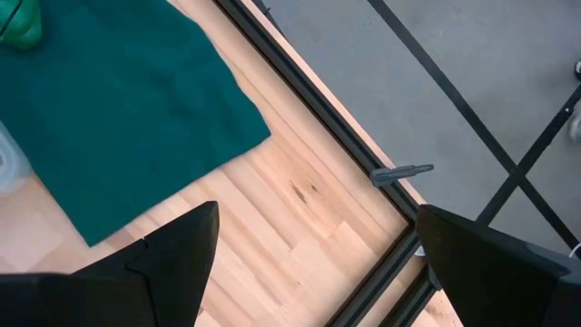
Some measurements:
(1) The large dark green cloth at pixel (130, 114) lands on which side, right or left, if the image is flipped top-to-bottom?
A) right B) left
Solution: B
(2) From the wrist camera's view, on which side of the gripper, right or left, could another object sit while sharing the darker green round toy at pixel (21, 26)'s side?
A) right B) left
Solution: B
